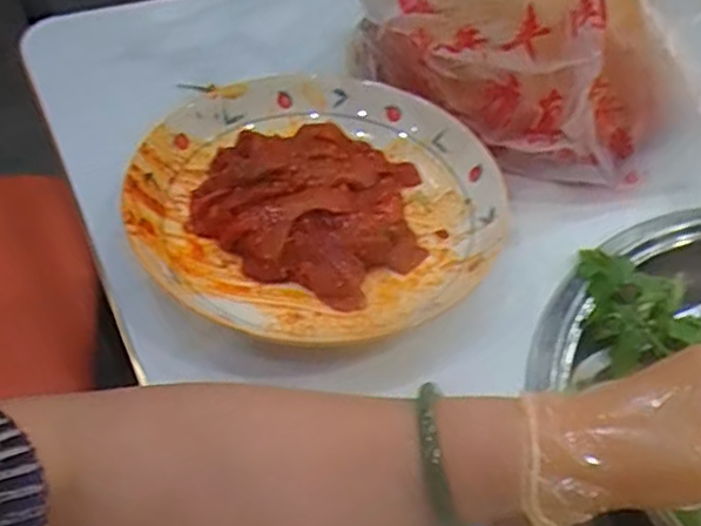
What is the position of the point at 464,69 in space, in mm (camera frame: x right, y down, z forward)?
(74, -125, 476)

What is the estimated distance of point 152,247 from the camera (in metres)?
0.43

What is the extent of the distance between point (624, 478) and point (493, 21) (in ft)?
0.88

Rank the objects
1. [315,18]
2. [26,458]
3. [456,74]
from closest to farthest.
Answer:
1. [26,458]
2. [456,74]
3. [315,18]

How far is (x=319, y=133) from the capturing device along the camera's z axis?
0.48 m

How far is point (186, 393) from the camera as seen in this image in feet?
1.07

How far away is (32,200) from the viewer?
2.563 feet

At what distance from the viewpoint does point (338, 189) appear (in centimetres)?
46.2

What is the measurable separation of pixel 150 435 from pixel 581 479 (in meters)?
0.18

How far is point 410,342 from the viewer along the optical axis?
42.1 centimetres

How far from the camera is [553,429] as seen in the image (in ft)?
1.00

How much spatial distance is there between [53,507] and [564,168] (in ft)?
1.22

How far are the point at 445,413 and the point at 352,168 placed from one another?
20.2 cm

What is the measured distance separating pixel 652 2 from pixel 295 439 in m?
0.36

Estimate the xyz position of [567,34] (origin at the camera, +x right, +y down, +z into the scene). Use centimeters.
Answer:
(12.4, -13.1, 41.9)

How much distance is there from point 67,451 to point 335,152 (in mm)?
256

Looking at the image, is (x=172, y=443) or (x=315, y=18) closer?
(x=172, y=443)

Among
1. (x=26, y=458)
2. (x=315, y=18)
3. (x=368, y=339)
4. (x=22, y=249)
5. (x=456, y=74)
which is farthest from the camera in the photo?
(x=22, y=249)

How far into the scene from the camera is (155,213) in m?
0.45

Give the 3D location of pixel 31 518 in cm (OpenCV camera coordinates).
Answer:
(-12.2, 9.8, 27.8)

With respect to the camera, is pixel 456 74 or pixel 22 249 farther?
pixel 22 249

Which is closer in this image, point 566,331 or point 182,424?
point 182,424

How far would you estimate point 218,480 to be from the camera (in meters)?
0.30
